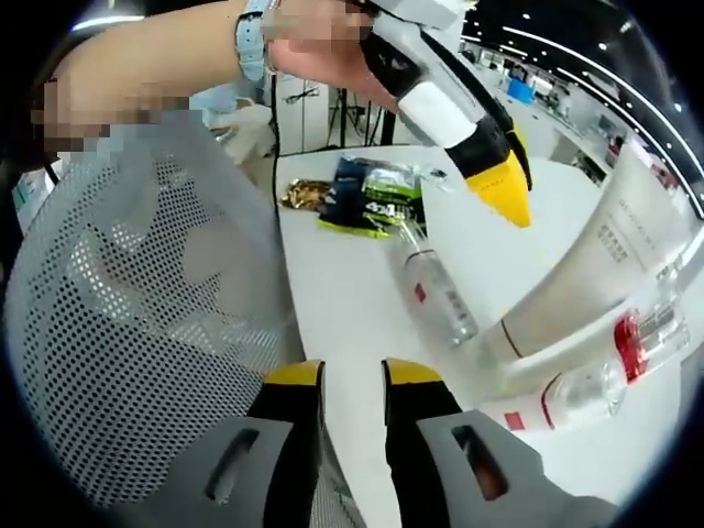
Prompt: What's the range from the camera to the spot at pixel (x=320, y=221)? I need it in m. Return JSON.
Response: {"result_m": 0.245}

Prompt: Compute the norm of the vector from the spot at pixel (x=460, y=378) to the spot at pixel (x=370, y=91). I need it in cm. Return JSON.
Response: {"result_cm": 22.0}

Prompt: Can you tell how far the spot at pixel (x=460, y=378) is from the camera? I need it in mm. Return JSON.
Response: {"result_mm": 156}

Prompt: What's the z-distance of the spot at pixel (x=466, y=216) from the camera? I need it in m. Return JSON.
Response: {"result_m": 0.273}

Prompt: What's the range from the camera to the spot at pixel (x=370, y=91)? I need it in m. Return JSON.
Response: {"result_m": 0.120}

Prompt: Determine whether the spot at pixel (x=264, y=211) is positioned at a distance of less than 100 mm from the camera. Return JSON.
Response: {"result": false}

